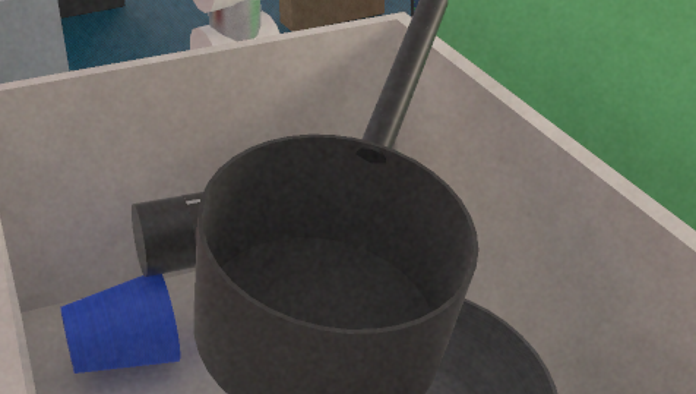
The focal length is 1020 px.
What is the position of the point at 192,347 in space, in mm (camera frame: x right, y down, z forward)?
(-133, 128, 871)

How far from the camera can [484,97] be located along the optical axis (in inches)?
31.31

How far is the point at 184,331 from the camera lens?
890mm

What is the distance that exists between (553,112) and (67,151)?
2.098 feet

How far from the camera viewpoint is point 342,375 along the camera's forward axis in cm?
58.3

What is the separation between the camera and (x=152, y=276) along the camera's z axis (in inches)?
32.69

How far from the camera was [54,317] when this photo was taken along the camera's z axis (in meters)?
0.911

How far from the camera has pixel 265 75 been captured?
898mm

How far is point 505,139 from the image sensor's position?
0.780 m

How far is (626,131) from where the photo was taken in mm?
1149

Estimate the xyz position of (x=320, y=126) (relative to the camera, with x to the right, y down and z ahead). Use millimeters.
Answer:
(-25, -65, 945)

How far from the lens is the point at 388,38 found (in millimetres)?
928

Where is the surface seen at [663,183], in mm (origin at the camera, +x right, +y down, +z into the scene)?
(335, -15, 1117)
